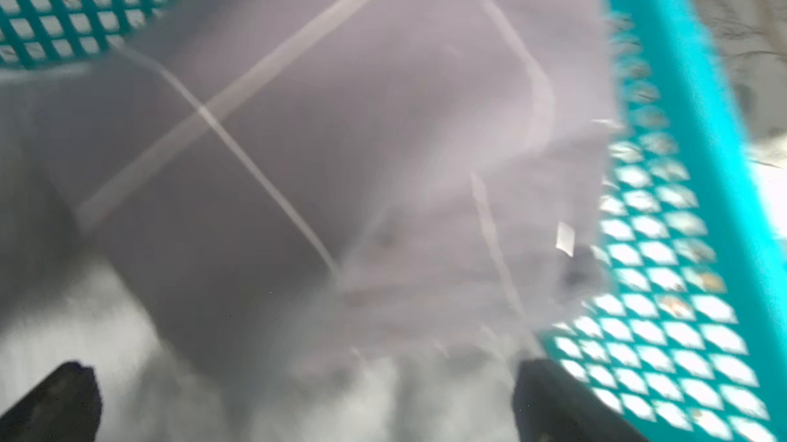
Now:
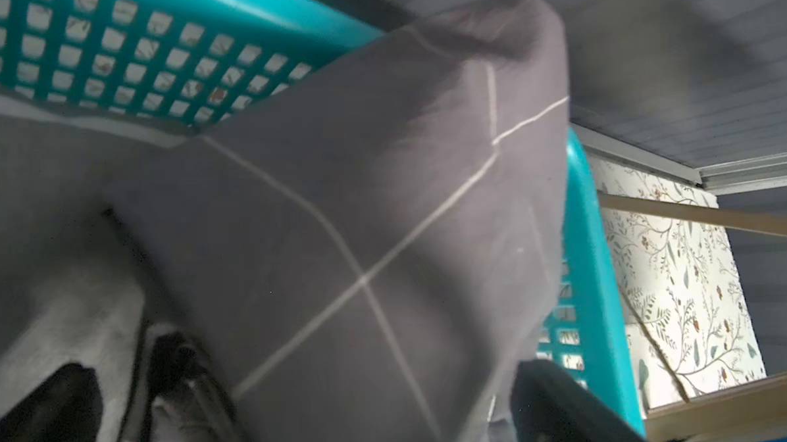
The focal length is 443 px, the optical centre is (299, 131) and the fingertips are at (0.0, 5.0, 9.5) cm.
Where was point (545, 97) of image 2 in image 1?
out of view
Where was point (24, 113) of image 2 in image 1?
[5, 78]
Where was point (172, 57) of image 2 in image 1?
out of view
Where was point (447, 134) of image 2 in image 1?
out of view
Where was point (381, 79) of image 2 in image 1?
out of view
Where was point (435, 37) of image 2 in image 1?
out of view
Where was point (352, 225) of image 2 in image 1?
[191, 71]
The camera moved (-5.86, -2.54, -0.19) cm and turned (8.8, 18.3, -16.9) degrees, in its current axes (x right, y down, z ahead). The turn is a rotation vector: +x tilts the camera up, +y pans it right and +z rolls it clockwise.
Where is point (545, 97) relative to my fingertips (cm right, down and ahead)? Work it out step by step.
In image 1: out of view, so can't triangulate
Depth by eye ≈ 16.3 cm
Right of the camera = (x - centre x) * depth / focal length = (545 - 299) * 16.3 / 443 = 9.1 cm
Down from the camera = (y - centre y) * depth / focal length = (97 - 131) * 16.3 / 443 = -1.3 cm
Offset = (right, down, depth) - fingertips = (9.1, -1.3, 16.3) - (0.0, 5.0, 9.5) = (9.1, -6.3, 6.8) cm
Between the fingers? no
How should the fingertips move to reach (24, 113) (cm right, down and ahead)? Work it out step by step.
In image 1: (5, 78)
Lens distortion: small
With the camera's turn undone = (5, 78) rotated by (-8.8, -18.3, 16.9) degrees = (-218, 7)
Parallax in x = -218 - 24 = -242 px
Pixels from centre = -218 - 299 = -517 px
Depth = (focal length * move right - pixels from centre * move ahead) / parallax = (443 * (-5.86) - (-517) * (-0.19)) / (-242) = (-2595.98 - 98.23) / (-242) = -2694.21 / (-242) = 11.1 cm
Right of the camera = (x - centre x) * depth / focal length = (24 - 299) * 11.1 / 443 = -6.9 cm
Down from the camera = (y - centre y) * depth / focal length = (113 - 131) * 11.1 / 443 = -0.5 cm
Offset = (right, down, depth) - fingertips = (-6.9, -0.5, 11.1) - (0.0, 5.0, 9.5) = (-6.9, -5.5, 1.6) cm
Between the fingers? no
